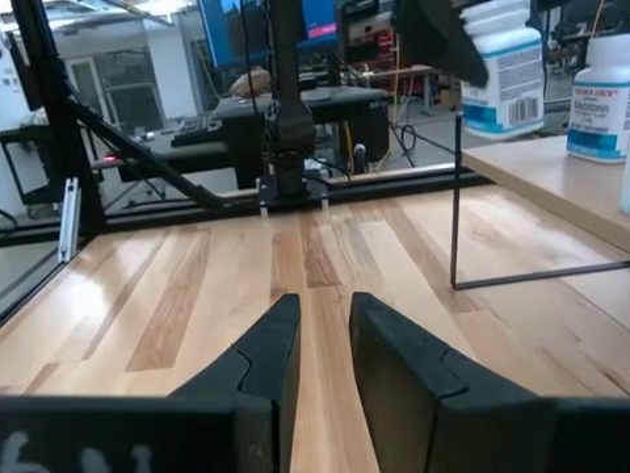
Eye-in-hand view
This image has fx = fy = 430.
Query: Say which is more distant from the camera: the point at (x=92, y=298) or the point at (x=271, y=36).
Result: point at (x=271, y=36)
Query: Say which is more distant from the camera: the point at (x=202, y=326) or the point at (x=208, y=126).
Result: point at (x=208, y=126)
Query: Say which is more distant from the camera: the point at (x=528, y=174) or the point at (x=236, y=151).
Result: point at (x=236, y=151)
Query: How far does the point at (x=108, y=59) lie from the point of view of this shot in mm? Number only.
Result: 3551
Query: What's the distance between the point at (x=236, y=151) and the point at (x=108, y=59) in mm? Number only.
Result: 3215
Query: How far are the point at (x=92, y=298) and the point at (x=528, y=174) from each other in mm? Number only.
Result: 492
